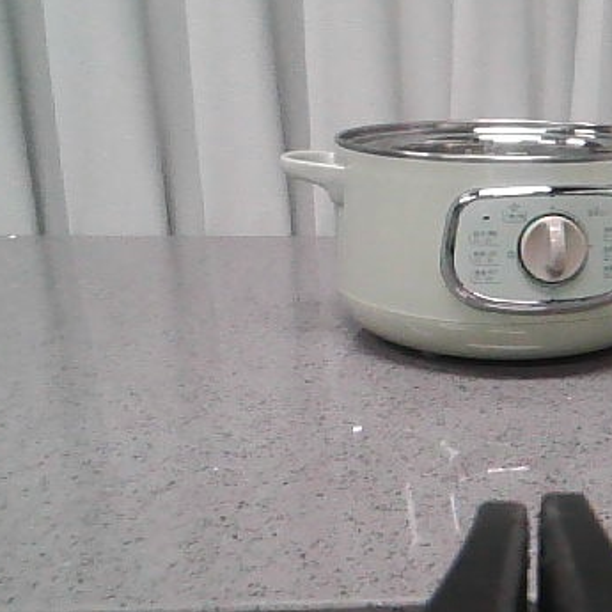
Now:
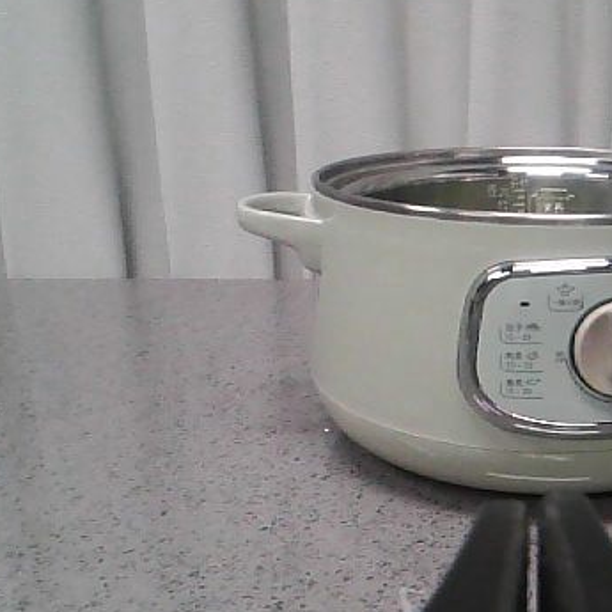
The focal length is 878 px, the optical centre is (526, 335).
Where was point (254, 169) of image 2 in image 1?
[275, 144]
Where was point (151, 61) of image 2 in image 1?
[191, 55]
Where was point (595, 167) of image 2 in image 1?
[545, 135]
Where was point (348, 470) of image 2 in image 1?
[363, 351]
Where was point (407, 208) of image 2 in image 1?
[404, 153]
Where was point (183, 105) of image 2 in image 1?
[217, 92]
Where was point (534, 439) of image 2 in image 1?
[495, 313]
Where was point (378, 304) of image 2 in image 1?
[385, 223]
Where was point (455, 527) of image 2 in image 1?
[441, 380]
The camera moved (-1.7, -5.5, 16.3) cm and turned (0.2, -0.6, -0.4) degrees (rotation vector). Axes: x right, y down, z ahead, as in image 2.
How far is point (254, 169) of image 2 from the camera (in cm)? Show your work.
Match in image 1: (275, 144)
Lens distortion: small
With the camera's turn undone = (275, 144) rotated by (-0.2, 0.6, 0.4) degrees = (286, 146)
Shift in x = 286 - 254 = 32 px
Pixels from centre = 286 - 526 = -240 px
Depth = (focal length * move right - pixels from centre * move ahead) / shift = (878 * (-1.7) - (-240) * 16.3) / 32 = (-1492.6 - (-3912)) / 32 = 2419.4 / 32 = 75.6 cm
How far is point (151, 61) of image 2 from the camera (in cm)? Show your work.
Match in image 1: (191, 55)
Lens distortion: small
With the camera's turn undone = (191, 55) rotated by (-0.2, 0.6, 0.4) degrees = (204, 57)
Shift in x = 204 - 151 = 53 px
Pixels from centre = 204 - 526 = -322 px
Depth = (focal length * move right - pixels from centre * move ahead) / shift = (878 * (-1.7) - (-322) * 16.3) / 53 = (-1492.6 - (-5248.6)) / 53 = 3756 / 53 = 70.9 cm
